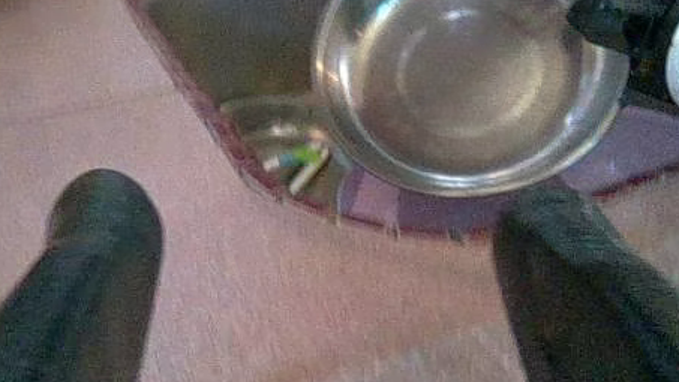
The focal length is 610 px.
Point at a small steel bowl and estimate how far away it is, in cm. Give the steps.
Pixel: (457, 83)
Endpoints: (314, 55), (624, 55)
Size in the image = 624 - 314 = 310 px
True size ≈ 15.8 cm
Depth = focal length · true size / size in the image = 610 · 15.8 / 310 = 31.1 cm
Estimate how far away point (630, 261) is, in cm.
7.6
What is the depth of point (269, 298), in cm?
18.9
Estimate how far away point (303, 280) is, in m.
0.194
